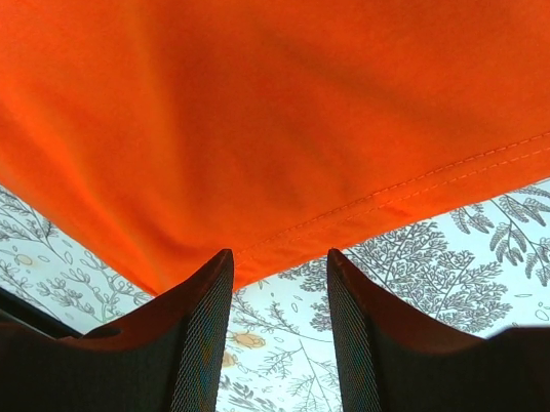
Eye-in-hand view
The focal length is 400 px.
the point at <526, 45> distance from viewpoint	117 mm
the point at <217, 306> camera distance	110 mm
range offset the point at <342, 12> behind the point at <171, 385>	49 mm
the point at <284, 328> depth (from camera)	248 mm
